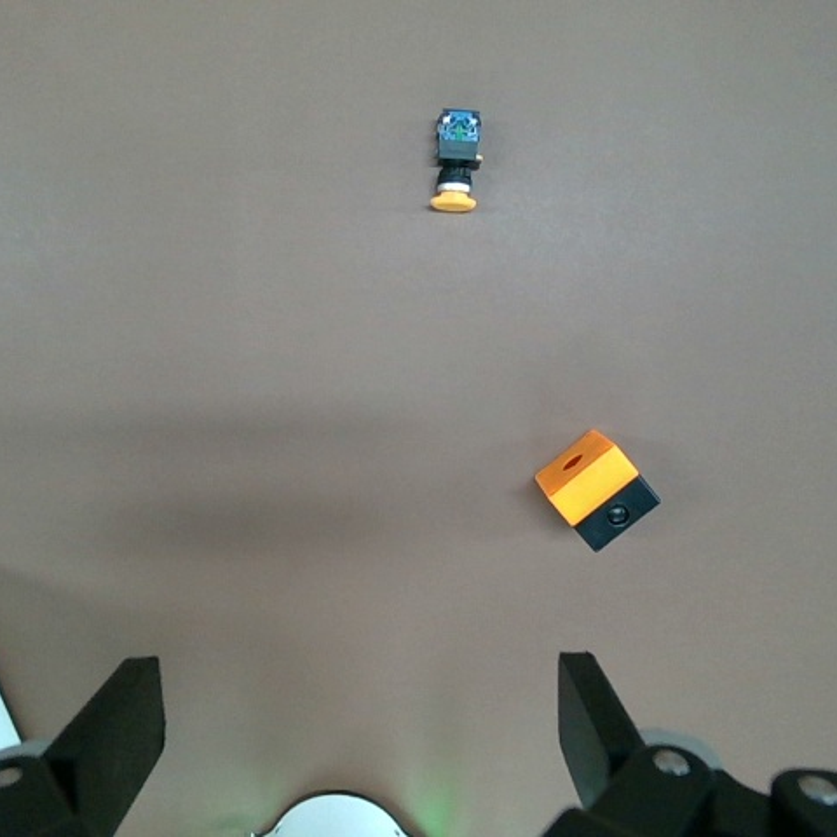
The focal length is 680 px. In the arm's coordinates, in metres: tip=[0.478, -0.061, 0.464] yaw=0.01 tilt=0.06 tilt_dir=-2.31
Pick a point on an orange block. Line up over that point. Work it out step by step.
Orange block: at (597, 490)
Spot straight below the gripper: (410, 403)
Error right in the image ≈ 0.157 m
Error up in the image ≈ -0.065 m
Image right, in the arm's axes = (cos(yaw), sin(yaw)) = (cos(0.01), sin(0.01)) = (1.000, 0.010)
Image up, in the arm's axes = (-sin(yaw), cos(yaw)) = (-0.010, 1.000)
Move = error right × image right + error up × image up = 0.157 × (1.000, 0.010) + (-0.065) × (-0.010, 1.000) = (0.158, -0.063) m
New position = tip + move = (0.478, -0.061) + (0.158, -0.063) = (0.636, -0.124) m
Distance to move = √(0.158² + (-0.063)²) = 0.170 m
Lined up before moving (within 0.02 m)? 0.170 ≥ 0.02, so no
